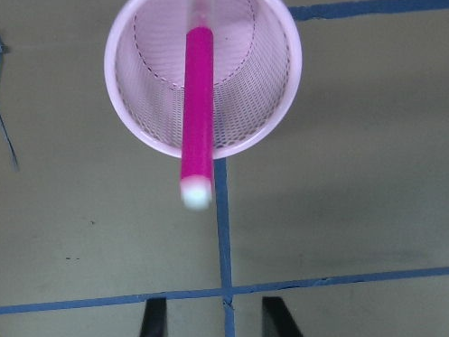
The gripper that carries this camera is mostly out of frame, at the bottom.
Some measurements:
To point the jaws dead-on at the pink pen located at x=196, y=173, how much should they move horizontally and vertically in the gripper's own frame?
0.6 cm to the left, 5.4 cm up
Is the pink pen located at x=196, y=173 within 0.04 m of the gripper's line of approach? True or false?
False
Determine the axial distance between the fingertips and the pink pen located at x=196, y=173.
About 2.7 cm
